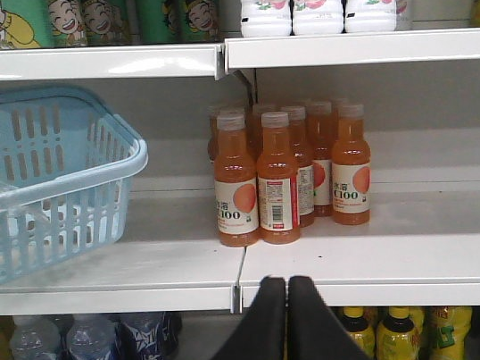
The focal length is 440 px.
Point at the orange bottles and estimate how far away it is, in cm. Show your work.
Pixel: (279, 177)
Edge pixels: (274, 111), (280, 243)
Apparent size = √((280 - 274)² + (243 - 111)²) = 132 px
Physical size ≈ 19.7 cm
Depth = focal length × physical size / apparent size = 440 × 19.7 / 132 = 65.7 cm
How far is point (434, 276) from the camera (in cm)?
57.5
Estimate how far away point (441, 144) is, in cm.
85.2
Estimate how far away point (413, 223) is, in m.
0.74
